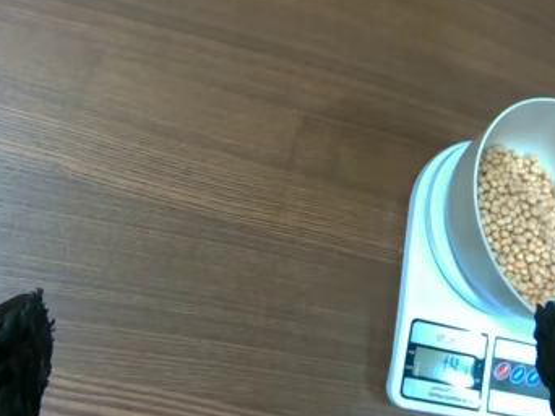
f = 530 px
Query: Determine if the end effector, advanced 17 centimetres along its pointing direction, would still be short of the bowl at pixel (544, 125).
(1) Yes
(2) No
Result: (1) Yes
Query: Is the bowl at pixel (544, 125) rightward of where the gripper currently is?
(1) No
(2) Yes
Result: (2) Yes
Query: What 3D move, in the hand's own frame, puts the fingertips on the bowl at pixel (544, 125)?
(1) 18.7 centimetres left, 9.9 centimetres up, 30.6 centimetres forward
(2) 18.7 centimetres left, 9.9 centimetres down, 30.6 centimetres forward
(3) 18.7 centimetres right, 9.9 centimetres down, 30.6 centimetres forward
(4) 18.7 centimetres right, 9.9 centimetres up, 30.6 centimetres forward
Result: (3) 18.7 centimetres right, 9.9 centimetres down, 30.6 centimetres forward
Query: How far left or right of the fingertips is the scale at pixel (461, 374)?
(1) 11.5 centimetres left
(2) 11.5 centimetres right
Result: (2) 11.5 centimetres right
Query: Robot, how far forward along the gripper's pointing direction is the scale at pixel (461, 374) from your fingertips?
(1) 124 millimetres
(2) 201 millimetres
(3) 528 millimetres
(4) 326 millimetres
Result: (2) 201 millimetres
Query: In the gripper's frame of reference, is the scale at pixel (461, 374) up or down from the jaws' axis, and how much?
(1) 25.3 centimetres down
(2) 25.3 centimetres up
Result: (1) 25.3 centimetres down
